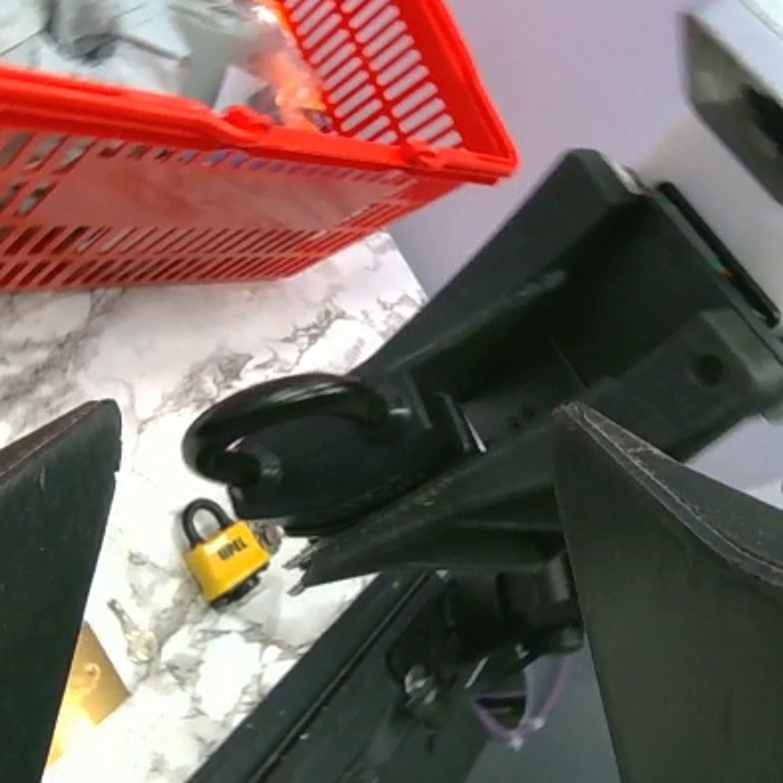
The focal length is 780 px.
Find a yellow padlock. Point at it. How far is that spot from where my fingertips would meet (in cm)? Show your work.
Where the fingertips would meet: at (332, 413), depth ≈ 14.9 cm
Yellow padlock: at (226, 562), depth ≈ 50.9 cm
Ahead = object depth - fingertip depth = 50.9 - 14.9 = 36.0 cm
Right of the fingertips ≈ -8.5 cm
Down from the fingertips ≈ 14.4 cm
Straight-line distance = √(ahead² + right² + down²) = √(36.0² + (-8.5)² + 14.4²) = 39.7 cm
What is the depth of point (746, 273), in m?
0.19
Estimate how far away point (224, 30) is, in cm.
49.9
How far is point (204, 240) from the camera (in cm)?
54.0
